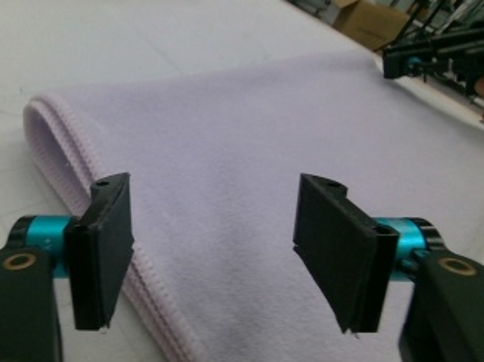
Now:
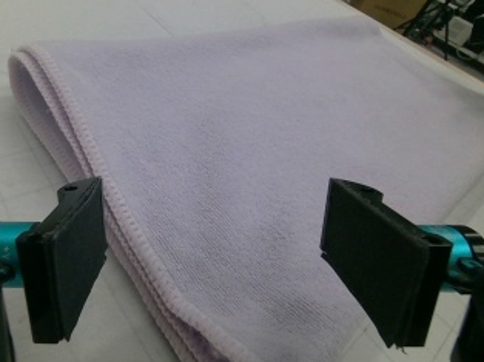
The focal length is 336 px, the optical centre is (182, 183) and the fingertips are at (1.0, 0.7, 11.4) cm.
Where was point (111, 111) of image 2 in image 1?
[130, 159]
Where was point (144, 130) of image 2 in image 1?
[163, 179]
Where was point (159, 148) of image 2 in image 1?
[181, 200]
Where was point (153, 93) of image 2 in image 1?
[170, 137]
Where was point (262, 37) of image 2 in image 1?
[269, 74]
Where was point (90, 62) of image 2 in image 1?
[106, 108]
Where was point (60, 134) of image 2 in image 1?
[79, 185]
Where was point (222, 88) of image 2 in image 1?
[236, 129]
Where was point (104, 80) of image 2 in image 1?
[121, 127]
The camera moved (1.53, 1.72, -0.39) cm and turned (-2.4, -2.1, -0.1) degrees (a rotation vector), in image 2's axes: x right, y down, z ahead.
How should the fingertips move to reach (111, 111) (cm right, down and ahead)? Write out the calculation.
Same point in image 1: (130, 159)
Lens distortion: small
With the camera's turn undone = (130, 159) rotated by (2.4, 2.1, 0.1) degrees = (142, 145)
Shift in y = 145 − 111 = 34 px
Pixels from centre = 145 − 183 = -38 px
Depth = (focal length × move down − pixels from centre × move ahead) / shift = (336 × 1.72 − (-38) × (-0.39)) / 34 = (577.92 − 14.82) / 34 = 563.1 / 34 = 16.6 cm
Right of the camera = (x − centre x) × depth / focal length = (111 − 182) × 16.6 / 336 = -3.5 cm
Down from the camera = (y − centre y) × depth / focal length = (111 − 183) × 16.6 / 336 = -3.6 cm
From the fingertips = (right, down, depth) − fingertips = (-3.5, -3.6, 16.6) − (1.0, 0.7, 11.4) = (-4.5, -4.3, 5.2) cm
Between the fingers? no
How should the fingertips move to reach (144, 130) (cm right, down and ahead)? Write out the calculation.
Same point in image 1: (163, 179)
Lens distortion: small
With the camera's turn undone = (163, 179) rotated by (2.4, 2.1, 0.1) degrees = (175, 165)
Shift in y = 165 − 130 = 35 px
Pixels from centre = 165 − 183 = -18 px
Depth = (focal length × move down − pixels from centre × move ahead) / shift = (336 × 1.72 − (-18) × (-0.39)) / 35 = (577.92 − 7.02) / 35 = 570.9 / 35 = 16.3 cm
Right of the camera = (x − centre x) × depth / focal length = (144 − 182) × 16.3 / 336 = -1.8 cm
Down from the camera = (y − centre y) × depth / focal length = (130 − 183) × 16.3 / 336 = -2.6 cm
From the fingertips = (right, down, depth) − fingertips = (-1.8, -2.6, 16.3) − (1.0, 0.7, 11.4) = (-2.8, -3.3, 4.9) cm
Between the fingers? no
